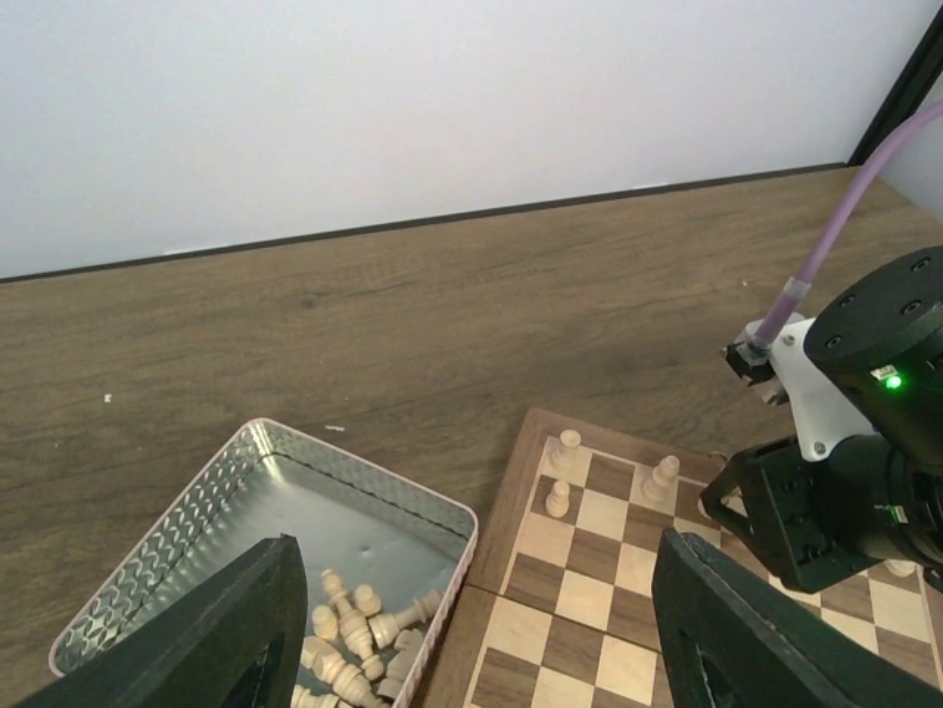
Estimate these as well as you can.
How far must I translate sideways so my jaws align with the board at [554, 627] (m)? Probably 0.044 m to the right.
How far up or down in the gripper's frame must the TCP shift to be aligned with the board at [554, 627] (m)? The gripper should go 0.208 m down.
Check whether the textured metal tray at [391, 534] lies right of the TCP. no
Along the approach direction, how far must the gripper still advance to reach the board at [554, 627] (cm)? Close to 16.4 cm.
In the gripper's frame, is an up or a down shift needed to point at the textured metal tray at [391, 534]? Go down.
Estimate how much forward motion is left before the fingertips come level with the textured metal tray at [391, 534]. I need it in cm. 22.9 cm along the approach axis.
